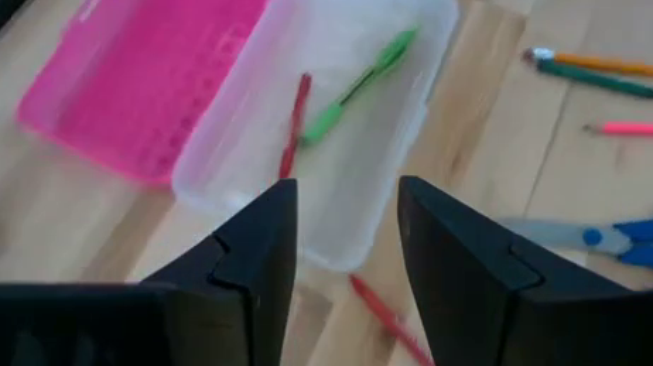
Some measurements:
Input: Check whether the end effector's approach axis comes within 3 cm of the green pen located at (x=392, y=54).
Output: No
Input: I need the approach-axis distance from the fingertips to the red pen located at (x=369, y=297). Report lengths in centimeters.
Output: 14 cm along the approach axis.
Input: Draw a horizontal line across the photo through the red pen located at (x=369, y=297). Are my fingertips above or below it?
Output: In the photo, the fingertips are above the red pen located at (x=369, y=297).
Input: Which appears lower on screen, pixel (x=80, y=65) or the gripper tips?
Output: In the frame, the gripper tips appear lower than pixel (x=80, y=65).
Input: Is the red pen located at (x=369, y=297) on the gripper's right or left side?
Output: Easy: right.
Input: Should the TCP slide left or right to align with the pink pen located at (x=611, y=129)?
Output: Should be right.
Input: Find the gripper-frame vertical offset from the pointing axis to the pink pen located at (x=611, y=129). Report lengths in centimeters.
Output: It's 6 cm down.
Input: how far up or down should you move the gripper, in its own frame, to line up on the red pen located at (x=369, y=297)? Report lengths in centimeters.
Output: Move the gripper 15 cm down.
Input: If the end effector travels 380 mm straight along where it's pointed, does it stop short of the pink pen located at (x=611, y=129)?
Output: No
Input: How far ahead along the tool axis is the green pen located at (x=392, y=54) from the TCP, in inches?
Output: Around 10 in forward.
